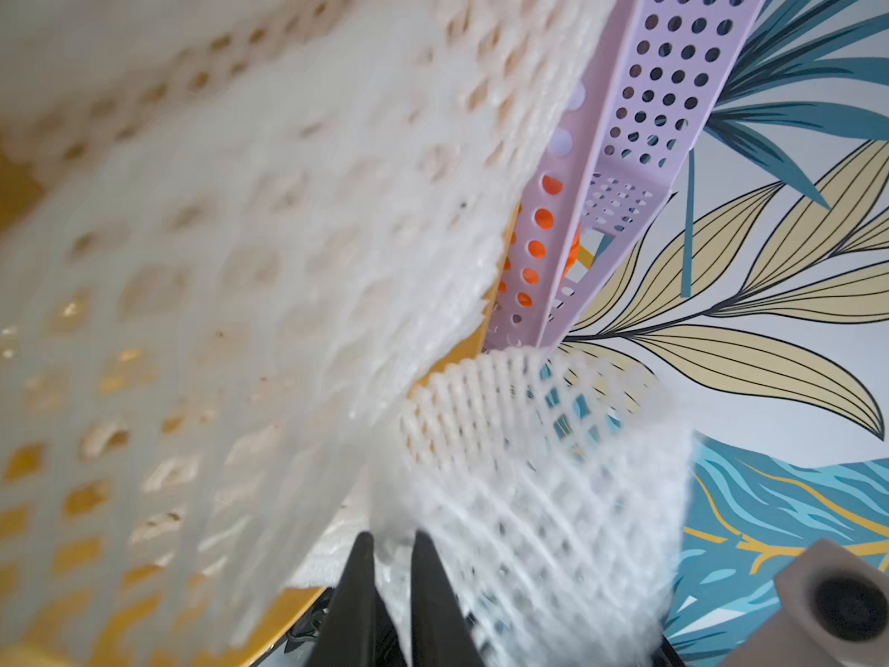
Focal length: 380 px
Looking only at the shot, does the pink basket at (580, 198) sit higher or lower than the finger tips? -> higher
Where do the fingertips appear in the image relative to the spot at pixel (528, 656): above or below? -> above
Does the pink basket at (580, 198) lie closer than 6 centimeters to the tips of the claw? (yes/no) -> no
